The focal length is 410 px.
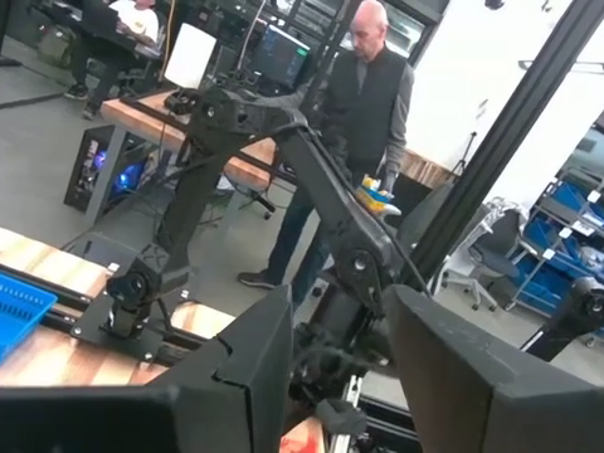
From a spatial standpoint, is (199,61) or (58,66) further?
(58,66)

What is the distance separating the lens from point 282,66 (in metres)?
3.20

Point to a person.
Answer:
(361, 87)

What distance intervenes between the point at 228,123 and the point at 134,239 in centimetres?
191.4

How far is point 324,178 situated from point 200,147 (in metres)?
0.17

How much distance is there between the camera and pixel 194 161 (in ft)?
1.72

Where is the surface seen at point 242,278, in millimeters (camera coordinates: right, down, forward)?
(-386, 338, 2644)

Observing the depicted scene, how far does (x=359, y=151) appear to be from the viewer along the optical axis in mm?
2082

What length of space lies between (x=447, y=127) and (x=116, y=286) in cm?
445.8

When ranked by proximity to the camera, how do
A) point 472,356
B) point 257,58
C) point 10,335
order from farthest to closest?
point 257,58 > point 10,335 > point 472,356

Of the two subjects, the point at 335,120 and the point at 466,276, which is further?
the point at 466,276

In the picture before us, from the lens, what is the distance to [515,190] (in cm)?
395.9

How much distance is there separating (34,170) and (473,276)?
13.252 ft

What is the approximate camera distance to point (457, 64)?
422.6cm

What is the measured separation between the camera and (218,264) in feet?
8.75

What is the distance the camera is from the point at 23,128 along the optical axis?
311.6cm

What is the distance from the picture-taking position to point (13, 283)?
58.0 cm

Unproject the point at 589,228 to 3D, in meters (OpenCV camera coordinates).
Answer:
(2.845, 0.019, 3.949)
